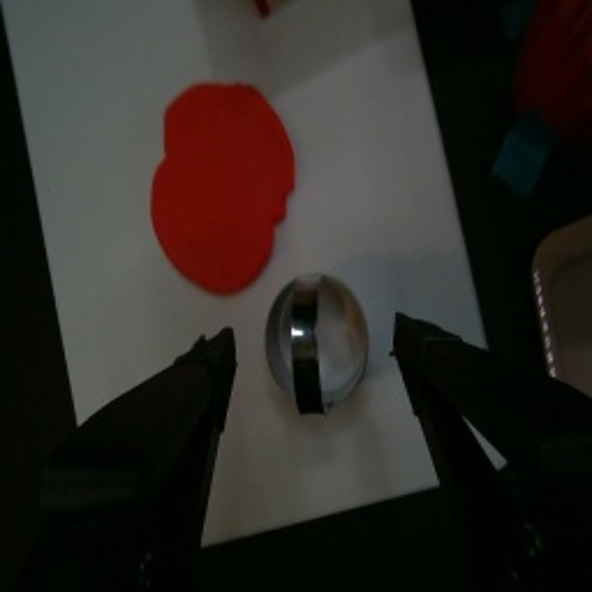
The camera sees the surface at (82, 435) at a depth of 0.079 m.
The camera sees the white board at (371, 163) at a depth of 0.240 m.
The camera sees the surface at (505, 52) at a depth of 0.231 m.
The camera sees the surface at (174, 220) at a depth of 0.256 m.
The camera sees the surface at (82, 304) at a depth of 0.269 m.
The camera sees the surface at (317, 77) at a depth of 0.246 m.
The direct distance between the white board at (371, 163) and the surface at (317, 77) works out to 0.058 m.
